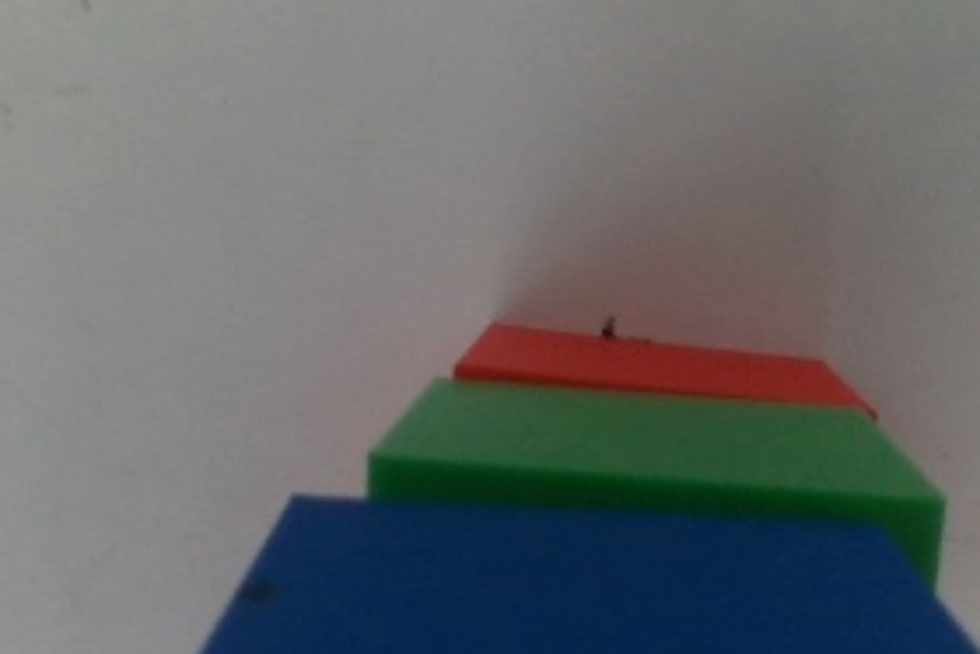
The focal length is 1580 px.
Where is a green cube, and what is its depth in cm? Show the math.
Pixel: (498, 442)
Opposite edges: (399, 421), (943, 503)
Size in pixels = sqrt((943 - 399)^2 + (503 - 421)^2) = 550 px
Physical size: about 5.7 cm
Distance from the camera = focal length * physical size / size in pixels = 1580 * 5.7 / 550 = 16.4 cm
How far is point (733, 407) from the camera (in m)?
0.193
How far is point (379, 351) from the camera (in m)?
0.235
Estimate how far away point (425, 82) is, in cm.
23.0
